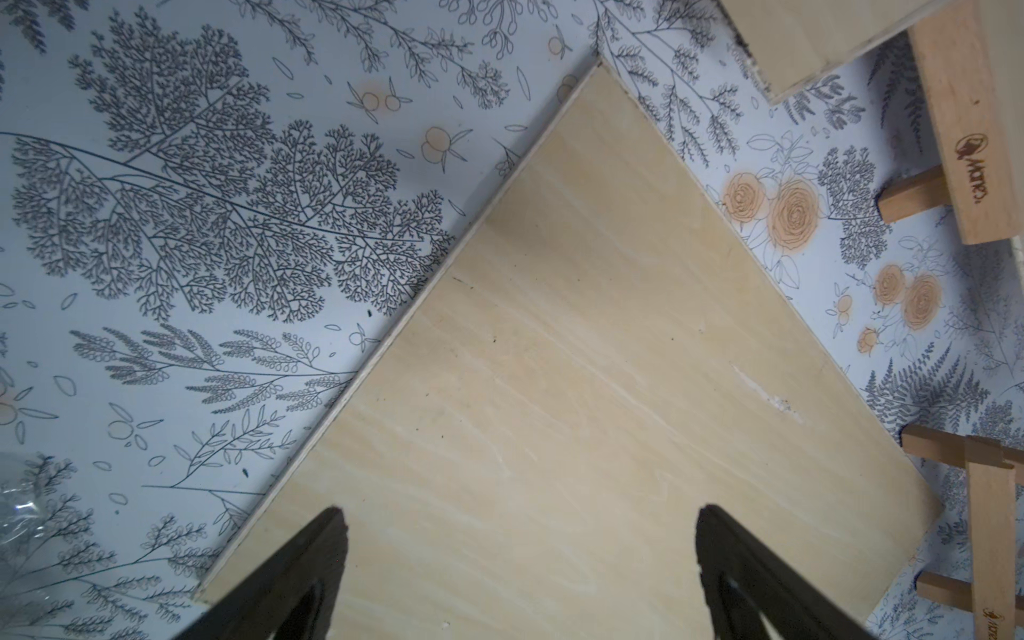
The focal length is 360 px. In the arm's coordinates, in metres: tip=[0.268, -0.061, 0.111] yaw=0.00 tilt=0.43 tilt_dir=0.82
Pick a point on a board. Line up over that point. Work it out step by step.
Board: at (602, 383)
Going straight down, the gripper lands at: (462, 395)
Error right in the picture ≈ 0.079 m
Error up in the picture ≈ -0.002 m
Picture right, in the arm's axes = (cos(yaw), sin(yaw)) = (cos(0.00), sin(0.00)) = (1.000, 0.000)
Picture up, in the arm's axes = (-sin(yaw), cos(yaw)) = (0.000, 1.000)
Move = error right × picture right + error up × picture up = 0.079 × (1.000, 0.000) + (-0.002) × (0.000, 1.000) = (0.079, -0.002) m
Goal = tip + move = (0.268, -0.061) + (0.079, -0.002) = (0.347, -0.063) m
Length of the move = √(0.079² + (-0.002)²) = 0.079 m
Lined up to begin with (within 0.02 m)? 0.079 ≥ 0.02, so no
